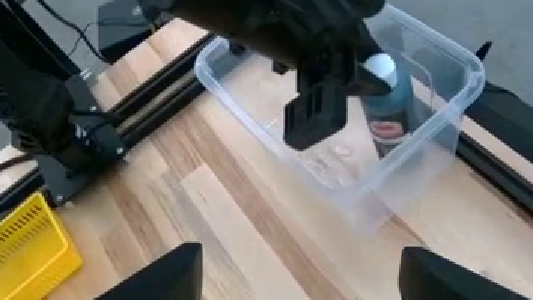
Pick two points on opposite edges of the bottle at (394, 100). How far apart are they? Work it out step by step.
Physical span ~ 4.8 cm
Endpoints: (363, 111), (413, 95)
Apparent span = sqrt((413 - 363)**2 + (111 - 95)**2) = 52 px
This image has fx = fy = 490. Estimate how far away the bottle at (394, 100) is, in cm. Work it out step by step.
Distance = focal length * physical span / apparent span = 490 * 4.8 / 52 = 45.2 cm
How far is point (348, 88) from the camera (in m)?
0.371
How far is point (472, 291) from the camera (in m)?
0.080
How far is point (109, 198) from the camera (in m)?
0.686
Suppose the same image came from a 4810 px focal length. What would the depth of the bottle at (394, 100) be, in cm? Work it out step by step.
Distance = focal length * physical span / apparent span = 4810 * 4.8 / 52 = 444.0 cm
